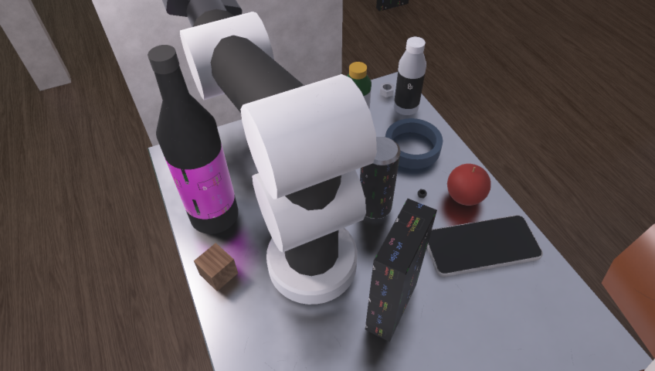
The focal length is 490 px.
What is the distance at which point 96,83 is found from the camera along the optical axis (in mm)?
2367

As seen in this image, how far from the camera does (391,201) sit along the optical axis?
73.7 cm

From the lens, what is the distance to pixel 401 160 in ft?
2.67

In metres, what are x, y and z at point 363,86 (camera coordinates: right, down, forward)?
(0.061, -0.169, 0.832)

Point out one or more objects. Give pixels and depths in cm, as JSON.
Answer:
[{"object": "bottle", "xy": [192, 148], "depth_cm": 60.1}, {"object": "box", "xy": [398, 267], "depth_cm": 50.1}, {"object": "can", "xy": [381, 178], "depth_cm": 67.9}, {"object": "nut", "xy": [386, 90], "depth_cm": 92.9}]

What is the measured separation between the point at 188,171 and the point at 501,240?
457mm

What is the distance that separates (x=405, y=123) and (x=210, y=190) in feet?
1.22

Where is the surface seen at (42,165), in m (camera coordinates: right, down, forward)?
(-1.187, -0.082, 2.035)

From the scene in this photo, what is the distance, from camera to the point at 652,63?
7.930 ft

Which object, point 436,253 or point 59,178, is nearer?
point 436,253

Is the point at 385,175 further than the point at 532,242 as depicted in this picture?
No

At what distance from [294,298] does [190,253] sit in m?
0.18

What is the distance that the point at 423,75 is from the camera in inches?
33.27

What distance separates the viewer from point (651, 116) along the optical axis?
218.3 centimetres

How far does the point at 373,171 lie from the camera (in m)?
0.67

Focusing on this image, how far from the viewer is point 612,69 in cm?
239.4

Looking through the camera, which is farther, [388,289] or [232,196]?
[232,196]

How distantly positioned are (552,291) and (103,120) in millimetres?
2063
